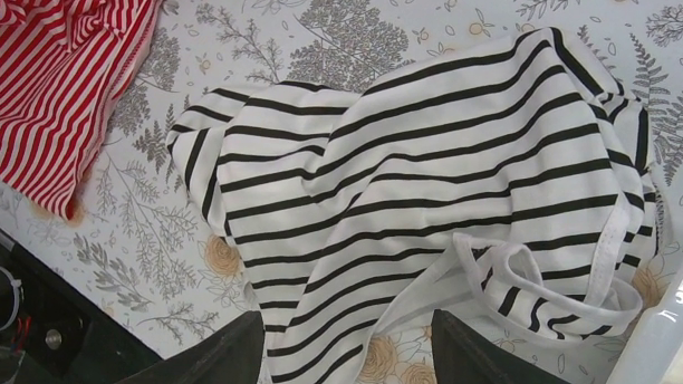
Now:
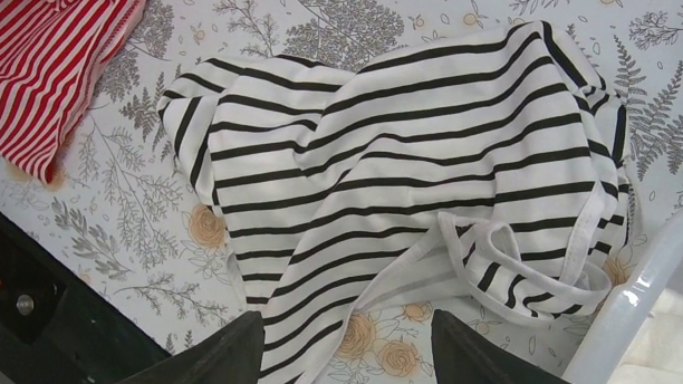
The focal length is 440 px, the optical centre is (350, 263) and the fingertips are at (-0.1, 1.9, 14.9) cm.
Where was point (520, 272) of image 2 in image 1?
[542, 295]
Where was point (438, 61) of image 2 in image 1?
[444, 77]
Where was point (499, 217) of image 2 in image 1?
[517, 236]
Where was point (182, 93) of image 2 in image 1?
[190, 126]
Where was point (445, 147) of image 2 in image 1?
[457, 164]
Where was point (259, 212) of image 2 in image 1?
[271, 241]
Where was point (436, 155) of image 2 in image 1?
[449, 173]
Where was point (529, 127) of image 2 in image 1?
[544, 141]
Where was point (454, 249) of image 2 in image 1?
[472, 272]
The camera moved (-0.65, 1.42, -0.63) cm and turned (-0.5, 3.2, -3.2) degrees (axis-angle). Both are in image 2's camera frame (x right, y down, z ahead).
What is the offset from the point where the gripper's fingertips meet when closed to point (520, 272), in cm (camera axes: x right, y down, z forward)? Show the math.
Match in image 1: (542, 295)
Lens distortion: small
Without the rotation = (542, 295) rotated by (0.5, -3.2, 3.2) degrees = (511, 300)
Parallax in y = 300 - 272 = 28 px
Pixels from centre = 300 - 263 = 37 px
Depth = (focal length · move down - pixels from centre · move ahead) / parallax = (440 · 1.42 - 37 · (-0.63)) / 28 = (624.8 - (-23.31)) / 28 = 648.11 / 28 = 23.1 cm
Right of the camera = (x - centre x) · depth / focal length = (520 - 350) · 23.1 / 440 = 8.9 cm
Down from the camera = (y - centre y) · depth / focal length = (272 - 263) · 23.1 / 440 = 0.5 cm
Offset = (right, down, depth) - fingertips = (8.9, 0.5, 23.1) - (-0.1, 1.9, 14.9) = (9.0, -1.4, 8.2) cm
Between the fingers? no
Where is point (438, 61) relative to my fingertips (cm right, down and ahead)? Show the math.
Match in image 1: (444, 77)
Lens distortion: small
Without the rotation = (444, 77) rotated by (0.5, -3.2, 3.2) degrees = (429, 79)
Parallax in y = 79 - 61 = 18 px
Pixels from centre = 79 - 263 = -184 px
Depth = (focal length · move down - pixels from centre · move ahead) / parallax = (440 · 1.42 - (-184) · (-0.63)) / 18 = (624.8 - 115.92) / 18 = 508.88 / 18 = 28.3 cm
Right of the camera = (x - centre x) · depth / focal length = (438 - 350) · 28.3 / 440 = 5.7 cm
Down from the camera = (y - centre y) · depth / focal length = (61 - 263) · 28.3 / 440 = -13.0 cm
Offset = (right, down, depth) - fingertips = (5.7, -13.0, 28.3) - (-0.1, 1.9, 14.9) = (5.8, -14.9, 13.4) cm
Between the fingers? no
